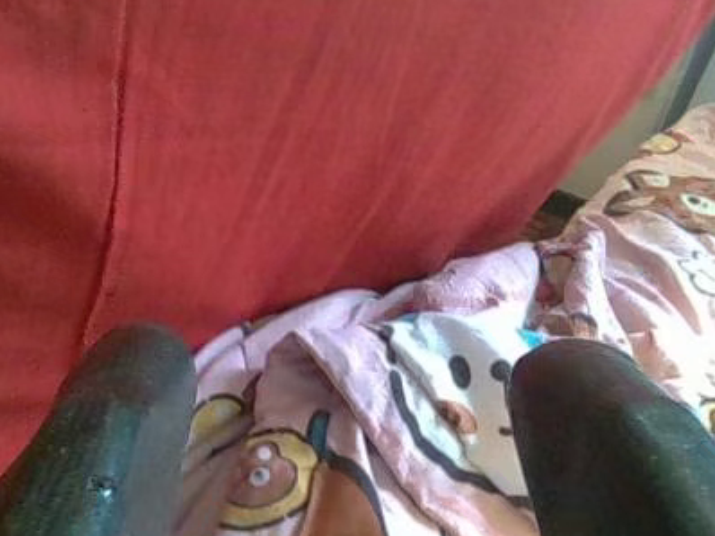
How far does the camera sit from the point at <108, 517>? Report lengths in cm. 5.9 cm
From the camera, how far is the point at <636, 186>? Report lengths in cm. 102.0 cm
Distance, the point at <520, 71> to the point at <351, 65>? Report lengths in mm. 181 mm
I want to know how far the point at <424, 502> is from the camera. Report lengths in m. 0.439 m
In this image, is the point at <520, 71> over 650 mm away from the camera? no
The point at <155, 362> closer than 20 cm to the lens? yes
